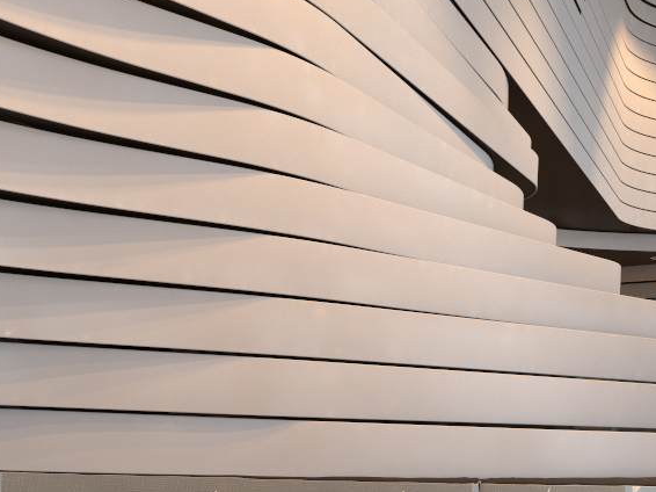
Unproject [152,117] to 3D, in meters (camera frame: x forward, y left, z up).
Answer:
(2.78, 0.47, 0.34)

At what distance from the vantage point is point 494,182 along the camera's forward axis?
4540 millimetres

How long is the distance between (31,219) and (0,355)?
378 millimetres

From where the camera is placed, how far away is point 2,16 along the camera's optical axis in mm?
2403

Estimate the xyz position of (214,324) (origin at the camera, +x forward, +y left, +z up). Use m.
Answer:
(2.91, 0.32, -0.22)

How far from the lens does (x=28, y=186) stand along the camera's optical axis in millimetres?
2590

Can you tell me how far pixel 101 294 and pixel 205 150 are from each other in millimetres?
492

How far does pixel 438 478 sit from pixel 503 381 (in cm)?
47

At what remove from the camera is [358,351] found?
124 inches

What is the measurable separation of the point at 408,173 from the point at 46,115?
1.43 meters

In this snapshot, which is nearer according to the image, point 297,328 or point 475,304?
point 297,328

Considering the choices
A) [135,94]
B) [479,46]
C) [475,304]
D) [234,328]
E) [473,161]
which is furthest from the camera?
[479,46]

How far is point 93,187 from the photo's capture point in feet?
8.88

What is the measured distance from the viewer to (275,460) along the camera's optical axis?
297 centimetres

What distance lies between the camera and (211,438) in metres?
2.91

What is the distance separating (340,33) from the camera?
3.37 metres

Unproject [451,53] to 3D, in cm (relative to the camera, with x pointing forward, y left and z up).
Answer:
(456, -53, 82)

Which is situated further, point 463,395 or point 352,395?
point 463,395

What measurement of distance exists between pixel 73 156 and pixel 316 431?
1069 millimetres

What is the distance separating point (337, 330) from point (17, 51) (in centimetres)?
122

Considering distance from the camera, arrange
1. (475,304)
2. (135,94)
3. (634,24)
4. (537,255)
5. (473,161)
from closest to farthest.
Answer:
1. (135,94)
2. (475,304)
3. (537,255)
4. (473,161)
5. (634,24)

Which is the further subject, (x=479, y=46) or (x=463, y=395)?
(x=479, y=46)

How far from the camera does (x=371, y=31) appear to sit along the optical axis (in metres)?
3.61
